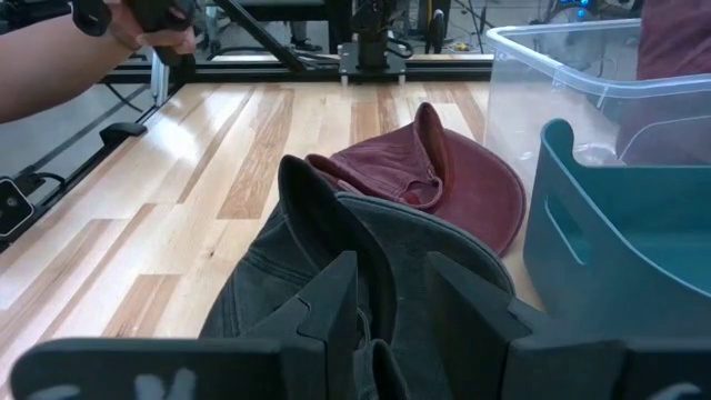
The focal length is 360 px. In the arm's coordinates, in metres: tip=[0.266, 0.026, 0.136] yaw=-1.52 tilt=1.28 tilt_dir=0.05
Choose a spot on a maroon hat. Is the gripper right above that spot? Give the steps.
Maroon hat: at (418, 167)
Spot straight below the gripper: below the picture
Offset right in the picture ≈ 0.060 m
Offset up in the picture ≈ 0.275 m
Picture right, in the arm's axes = (cos(yaw), sin(yaw)) = (cos(-1.52), sin(-1.52)) = (0.051, -0.999)
Picture up, in the arm's axes = (-sin(yaw), cos(yaw)) = (0.999, 0.051)
Move = offset right × picture right + offset up × picture up = 0.060 × (0.051, -0.999) + 0.275 × (0.999, 0.051) = (0.278, -0.046) m
Goal = tip + move = (0.266, 0.026) + (0.278, -0.046) = (0.544, -0.020) m
Distance to move = √(0.278² + (-0.046)²) = 0.282 m
Lined up (within 0.02 m)? 0.282 ≥ 0.02, so no
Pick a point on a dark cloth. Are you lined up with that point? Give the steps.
Dark cloth: at (391, 233)
Spot straight below the gripper: below the picture
Offset right in the picture ≈ 0.014 m
Offset up in the picture ≈ 0.102 m
Picture right, in the arm's axes = (cos(yaw), sin(yaw)) = (cos(-1.52), sin(-1.52)) = (0.051, -0.999)
Picture up, in the arm's axes = (-sin(yaw), cos(yaw)) = (0.999, 0.051)
Move = offset right × picture right + offset up × picture up = 0.014 × (0.051, -0.999) + 0.102 × (0.999, 0.051) = (0.103, -0.009) m
Goal = tip + move = (0.266, 0.026) + (0.103, -0.009) = (0.369, 0.017) m
Distance to move = √(0.103² + (-0.009)²) = 0.103 m
Lined up (within 0.02 m)? 0.103 ≥ 0.02, so no
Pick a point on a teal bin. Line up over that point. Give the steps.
Teal bin: at (618, 248)
Spot straight below the gripper: below the picture
Offset right in the picture ≈ 0.118 m
Offset up in the picture ≈ 0.051 m
Picture right, in the arm's axes = (cos(yaw), sin(yaw)) = (cos(-1.52), sin(-1.52)) = (0.051, -0.999)
Picture up, in the arm's axes = (-sin(yaw), cos(yaw)) = (0.999, 0.051)
Move = offset right × picture right + offset up × picture up = 0.118 × (0.051, -0.999) + 0.051 × (0.999, 0.051) = (0.057, -0.115) m
Goal = tip + move = (0.266, 0.026) + (0.057, -0.115) = (0.323, -0.089) m
Distance to move = √(0.057² + (-0.115)²) = 0.128 m
Lined up to begin with (within 0.02 m)? 0.128 ≥ 0.02, so no
